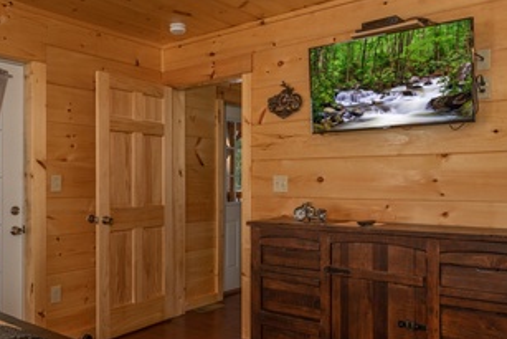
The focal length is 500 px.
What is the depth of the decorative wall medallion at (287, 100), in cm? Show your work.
Edges: (293, 87), (272, 113)
True size ≈ 23.3 cm
Size in pixels = √((293 - 272)² + (113 - 87)²) = 33 px
Depth = focal length × true size / size in pixels = 500 × 23.3 / 33 = 353.0 cm
